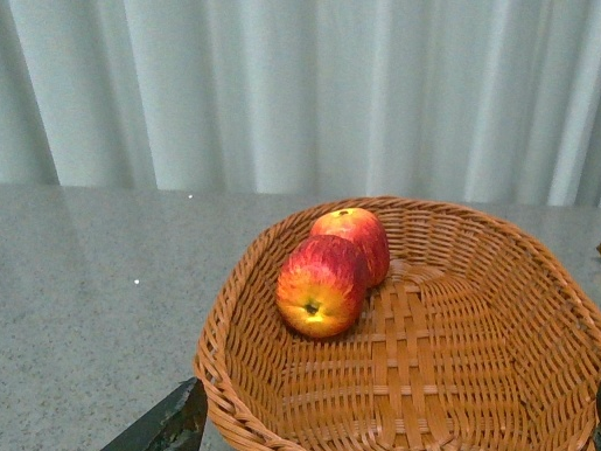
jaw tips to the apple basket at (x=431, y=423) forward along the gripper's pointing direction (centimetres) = 12.2
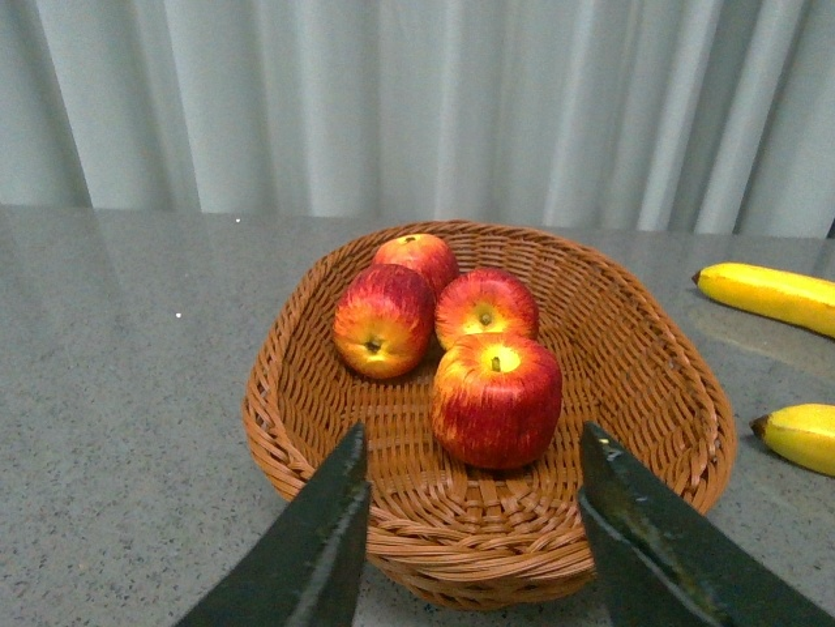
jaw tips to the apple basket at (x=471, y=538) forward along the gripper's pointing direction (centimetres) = 4.1
